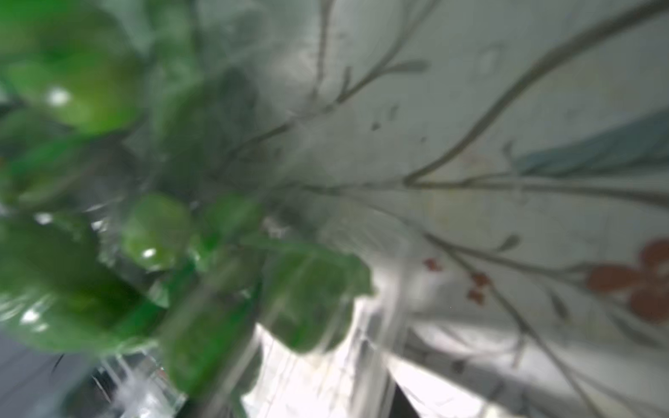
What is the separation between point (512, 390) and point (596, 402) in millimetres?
16

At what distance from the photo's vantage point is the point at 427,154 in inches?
2.36

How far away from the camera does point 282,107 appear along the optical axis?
0.07m

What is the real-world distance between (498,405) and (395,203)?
0.198 feet

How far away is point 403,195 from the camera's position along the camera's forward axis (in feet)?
0.22

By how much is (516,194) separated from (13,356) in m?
0.85

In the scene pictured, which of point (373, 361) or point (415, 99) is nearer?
point (415, 99)

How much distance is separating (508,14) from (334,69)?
3.0 centimetres

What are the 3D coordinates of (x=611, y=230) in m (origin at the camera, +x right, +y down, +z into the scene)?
(0.044, 0.003, 0.052)

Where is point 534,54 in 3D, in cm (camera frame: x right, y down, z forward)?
(2.9, -2.1, 4.5)

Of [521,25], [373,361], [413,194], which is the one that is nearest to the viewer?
[521,25]

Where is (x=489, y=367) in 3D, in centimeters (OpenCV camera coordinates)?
(3.9, 3.7, 8.0)

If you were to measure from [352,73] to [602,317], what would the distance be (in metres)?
0.06

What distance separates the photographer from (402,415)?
0.07 m

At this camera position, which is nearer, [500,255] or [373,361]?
[500,255]

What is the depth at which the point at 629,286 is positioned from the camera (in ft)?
0.18

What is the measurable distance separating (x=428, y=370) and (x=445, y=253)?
4.4 centimetres

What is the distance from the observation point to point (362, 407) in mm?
84

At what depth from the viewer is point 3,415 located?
51.2cm

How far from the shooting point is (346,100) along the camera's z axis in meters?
0.06

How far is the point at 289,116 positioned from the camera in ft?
0.23

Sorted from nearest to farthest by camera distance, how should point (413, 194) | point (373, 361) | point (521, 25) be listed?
point (521, 25)
point (413, 194)
point (373, 361)
